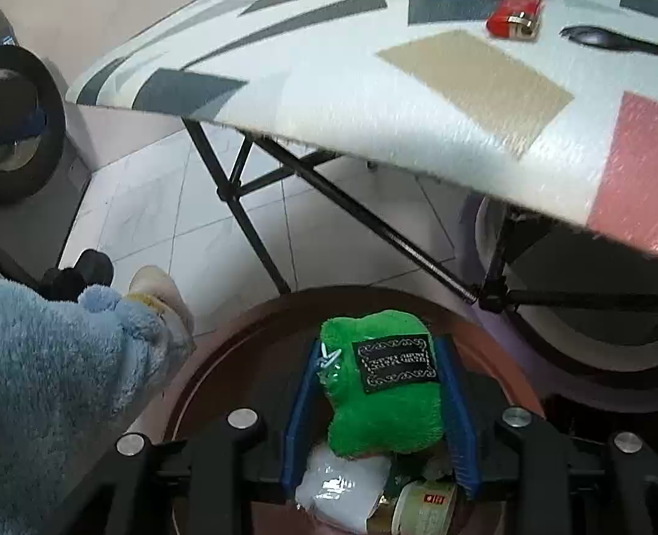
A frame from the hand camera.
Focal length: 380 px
From the camera, how far is the point at 208,329? -> I'd estimate 70.5 centimeters.
What distance separates the point at 529,177 from the camera? -> Somewhere near 9.3 centimeters.
What's the straight distance from the point at 276,251 over to the point at 350,419? -> Roughly 69.2 centimeters.
